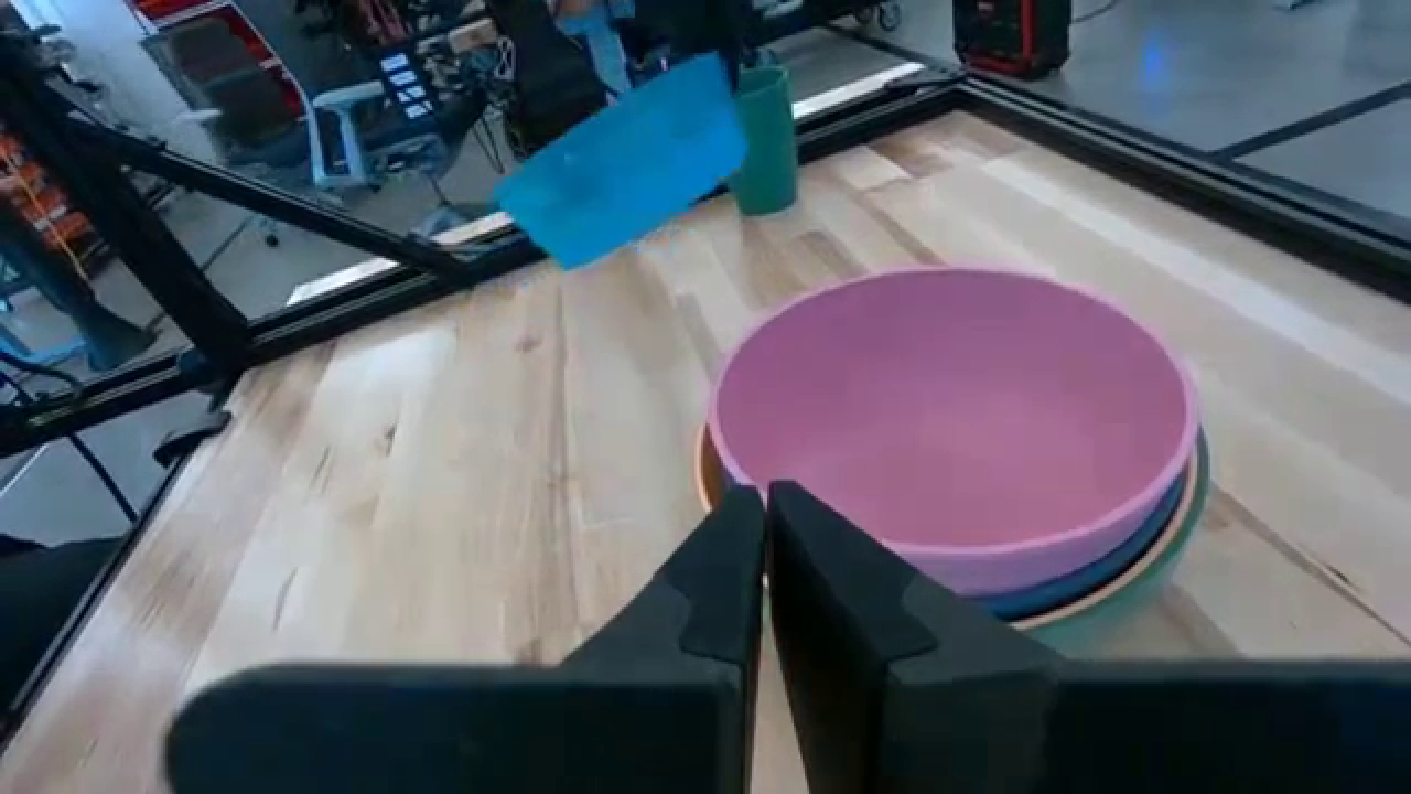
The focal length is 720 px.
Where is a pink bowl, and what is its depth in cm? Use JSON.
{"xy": [957, 431], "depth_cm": 29.4}
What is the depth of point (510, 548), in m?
0.375
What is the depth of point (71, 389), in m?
0.691
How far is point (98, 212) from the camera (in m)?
0.568
